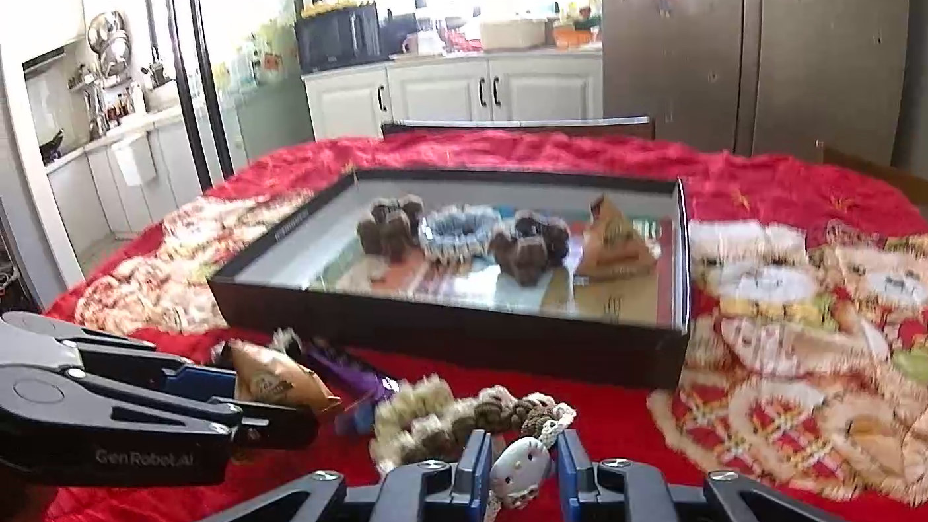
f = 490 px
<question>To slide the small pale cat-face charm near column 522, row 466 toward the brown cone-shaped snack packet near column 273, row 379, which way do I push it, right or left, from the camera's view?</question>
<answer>left</answer>
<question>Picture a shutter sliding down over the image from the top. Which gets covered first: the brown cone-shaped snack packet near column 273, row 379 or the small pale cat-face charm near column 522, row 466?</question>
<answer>the brown cone-shaped snack packet</answer>
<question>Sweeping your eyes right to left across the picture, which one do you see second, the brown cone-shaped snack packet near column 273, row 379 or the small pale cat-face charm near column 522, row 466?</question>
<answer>the brown cone-shaped snack packet</answer>
